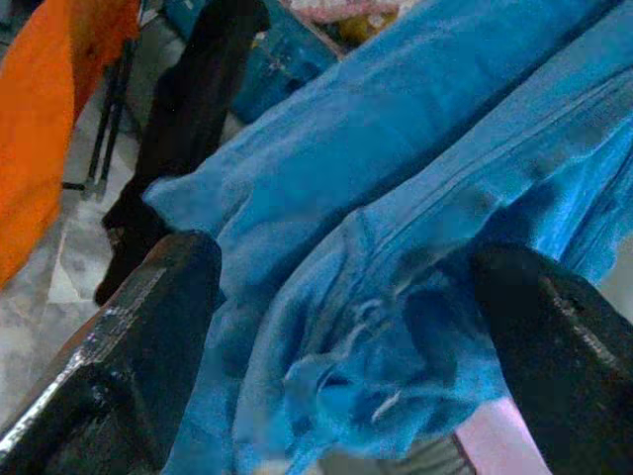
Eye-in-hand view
Q1. What's the distance from my viewpoint to the spot at x=604, y=138? Give it in mm.
A1. 94 mm

Q2. what is distance of the spot at x=357, y=156 to the camera
Give it in mm.
A2. 123 mm

Q3. Please identify which of the spot at x=275, y=43 and the spot at x=415, y=142 is nearest the camera.
A3. the spot at x=415, y=142

Q4. Distance from camera to the spot at x=350, y=432: does it exceed 80 mm? Yes or no?
A4. yes

Q5. What is the depth value of the spot at x=480, y=150? Give it in mm.
A5. 99 mm

